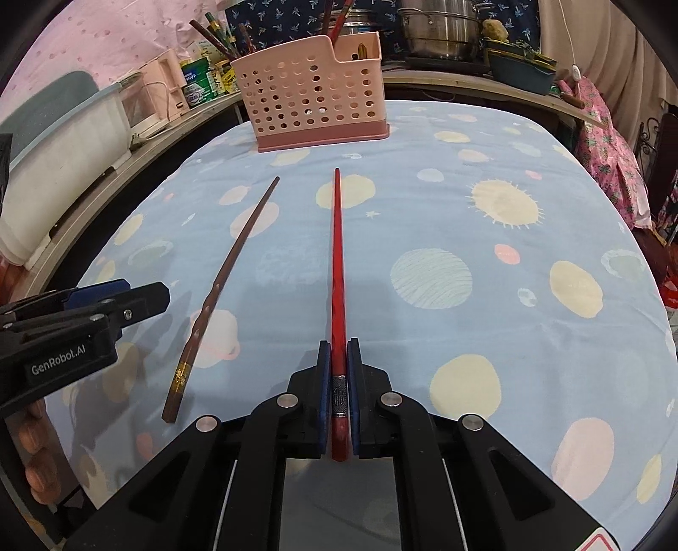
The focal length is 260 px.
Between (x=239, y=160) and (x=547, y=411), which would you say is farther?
(x=239, y=160)

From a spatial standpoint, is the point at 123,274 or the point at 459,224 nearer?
the point at 459,224

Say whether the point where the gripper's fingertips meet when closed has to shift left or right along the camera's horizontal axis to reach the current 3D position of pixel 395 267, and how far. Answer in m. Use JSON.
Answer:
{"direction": "right", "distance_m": 0.032}

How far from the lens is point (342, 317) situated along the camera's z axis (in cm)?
13.5

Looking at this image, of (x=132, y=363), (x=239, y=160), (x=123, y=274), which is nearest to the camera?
(x=132, y=363)

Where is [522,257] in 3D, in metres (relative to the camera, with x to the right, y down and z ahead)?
(0.120, -0.018, 0.143)

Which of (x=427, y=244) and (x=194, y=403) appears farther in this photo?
(x=427, y=244)

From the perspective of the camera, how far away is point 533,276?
0.132m

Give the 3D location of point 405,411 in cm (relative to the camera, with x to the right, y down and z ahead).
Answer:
(2.0, 3.9, 7.2)

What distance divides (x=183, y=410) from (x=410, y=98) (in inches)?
31.51

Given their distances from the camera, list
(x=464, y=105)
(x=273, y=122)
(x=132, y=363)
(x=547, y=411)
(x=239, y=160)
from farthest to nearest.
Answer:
1. (x=464, y=105)
2. (x=239, y=160)
3. (x=273, y=122)
4. (x=132, y=363)
5. (x=547, y=411)

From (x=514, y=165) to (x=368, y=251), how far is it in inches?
7.89

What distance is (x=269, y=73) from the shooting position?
23.2 centimetres

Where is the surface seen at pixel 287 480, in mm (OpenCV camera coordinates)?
(-24, 87, 92)

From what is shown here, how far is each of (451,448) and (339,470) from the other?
55 mm

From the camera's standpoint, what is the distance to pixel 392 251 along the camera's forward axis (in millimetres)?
165

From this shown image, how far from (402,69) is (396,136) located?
0.589 metres

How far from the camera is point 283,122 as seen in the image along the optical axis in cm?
28.7

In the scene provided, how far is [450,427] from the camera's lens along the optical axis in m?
0.068

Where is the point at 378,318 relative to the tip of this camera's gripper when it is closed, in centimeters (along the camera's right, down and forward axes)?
(1.9, -1.8, 0.8)

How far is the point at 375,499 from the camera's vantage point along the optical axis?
82mm

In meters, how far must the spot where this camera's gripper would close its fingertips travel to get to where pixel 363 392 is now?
0.047

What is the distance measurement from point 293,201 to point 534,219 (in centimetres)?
20.5

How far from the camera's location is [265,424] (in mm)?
66

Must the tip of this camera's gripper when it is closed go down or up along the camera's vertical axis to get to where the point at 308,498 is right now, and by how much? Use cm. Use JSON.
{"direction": "down", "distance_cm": 5.6}

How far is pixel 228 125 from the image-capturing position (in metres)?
0.603

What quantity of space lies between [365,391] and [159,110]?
2.794ft
